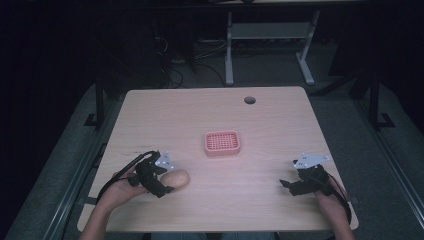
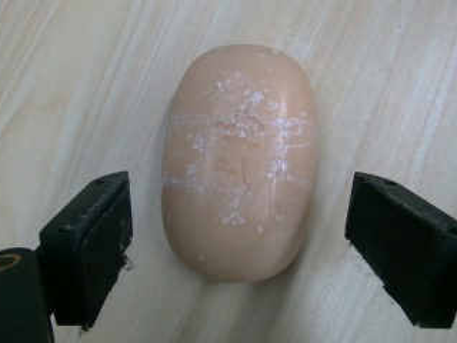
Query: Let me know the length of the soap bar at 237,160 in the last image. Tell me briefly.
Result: That's around 89mm.
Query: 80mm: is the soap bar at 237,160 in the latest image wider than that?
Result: nope
